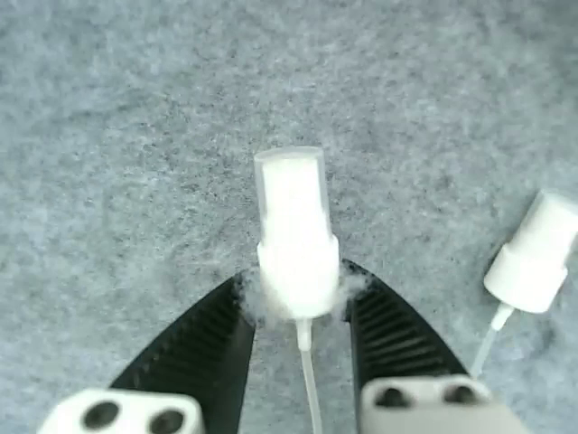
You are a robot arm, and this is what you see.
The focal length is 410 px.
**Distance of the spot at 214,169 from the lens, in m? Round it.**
It's about 0.14 m away.

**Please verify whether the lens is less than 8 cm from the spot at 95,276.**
No

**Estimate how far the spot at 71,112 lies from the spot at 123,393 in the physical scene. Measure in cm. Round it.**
Estimated: 10 cm.

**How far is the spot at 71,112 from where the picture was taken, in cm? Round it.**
About 13 cm.

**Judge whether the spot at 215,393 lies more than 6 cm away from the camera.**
Yes

